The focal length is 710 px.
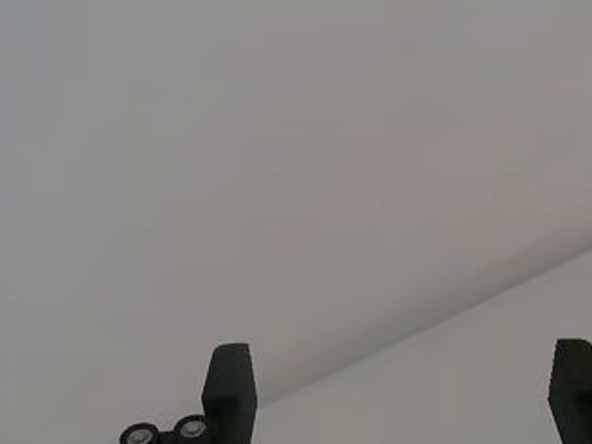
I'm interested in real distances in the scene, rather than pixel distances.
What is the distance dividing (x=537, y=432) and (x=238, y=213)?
0.530ft

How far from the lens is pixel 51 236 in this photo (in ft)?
0.996

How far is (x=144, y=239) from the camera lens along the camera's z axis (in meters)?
0.317

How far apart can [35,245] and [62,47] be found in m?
0.080

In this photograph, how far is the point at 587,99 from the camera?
393mm

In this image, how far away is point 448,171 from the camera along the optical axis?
0.369 metres

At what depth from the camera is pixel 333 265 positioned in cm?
35.7

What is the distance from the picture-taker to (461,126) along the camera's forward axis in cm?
36.4

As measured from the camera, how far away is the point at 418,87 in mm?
347

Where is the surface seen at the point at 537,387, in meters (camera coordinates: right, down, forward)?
(0.103, 0.071, 0.289)

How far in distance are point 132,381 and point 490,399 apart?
0.542 ft

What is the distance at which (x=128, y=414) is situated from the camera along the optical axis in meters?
0.340

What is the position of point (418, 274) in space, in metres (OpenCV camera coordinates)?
(0.067, 0.028, 0.380)

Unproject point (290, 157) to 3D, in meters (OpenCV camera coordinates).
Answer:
(-0.002, -0.029, 0.331)

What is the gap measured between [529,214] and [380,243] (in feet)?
0.324

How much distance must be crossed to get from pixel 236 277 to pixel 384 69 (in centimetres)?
12.0

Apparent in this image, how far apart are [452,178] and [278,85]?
0.360 feet

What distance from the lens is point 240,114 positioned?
316mm
